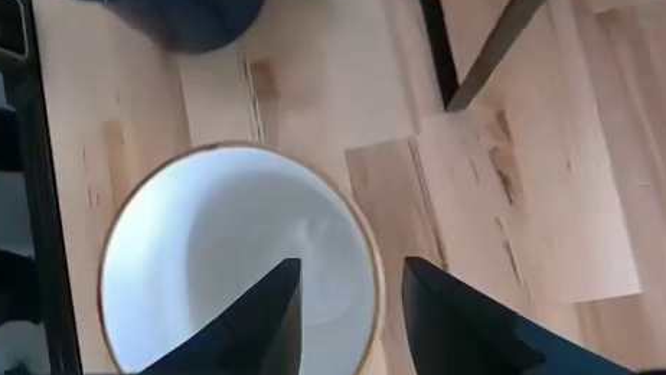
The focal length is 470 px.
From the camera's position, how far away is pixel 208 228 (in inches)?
6.52

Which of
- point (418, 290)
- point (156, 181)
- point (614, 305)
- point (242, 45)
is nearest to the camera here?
point (418, 290)

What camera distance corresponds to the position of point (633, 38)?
0.816 feet

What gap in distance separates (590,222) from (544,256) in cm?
2.9

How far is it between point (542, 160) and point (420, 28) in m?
0.097

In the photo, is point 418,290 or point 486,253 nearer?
point 418,290

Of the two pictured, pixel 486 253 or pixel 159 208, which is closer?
pixel 159 208

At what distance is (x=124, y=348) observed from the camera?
0.489 feet

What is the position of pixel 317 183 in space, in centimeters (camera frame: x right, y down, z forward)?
(-0.5, -0.1, 14.5)

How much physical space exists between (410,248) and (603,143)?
0.113m

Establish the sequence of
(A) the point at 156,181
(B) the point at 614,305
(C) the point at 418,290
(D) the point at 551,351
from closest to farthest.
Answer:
(D) the point at 551,351, (C) the point at 418,290, (A) the point at 156,181, (B) the point at 614,305

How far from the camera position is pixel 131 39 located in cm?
28.4

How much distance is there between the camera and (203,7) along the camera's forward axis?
0.231 meters

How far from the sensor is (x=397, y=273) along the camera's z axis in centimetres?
25.6

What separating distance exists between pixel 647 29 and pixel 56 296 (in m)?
0.366

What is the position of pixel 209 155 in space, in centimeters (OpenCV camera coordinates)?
(-3.9, -1.0, 14.6)

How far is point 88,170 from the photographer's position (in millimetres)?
282

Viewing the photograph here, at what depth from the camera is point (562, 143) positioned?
0.249 m

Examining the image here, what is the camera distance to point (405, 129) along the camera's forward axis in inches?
10.23

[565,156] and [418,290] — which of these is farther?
[565,156]

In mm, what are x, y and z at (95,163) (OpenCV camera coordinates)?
(-147, -15, 282)

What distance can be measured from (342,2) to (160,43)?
11.0 cm

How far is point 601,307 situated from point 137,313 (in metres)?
0.222
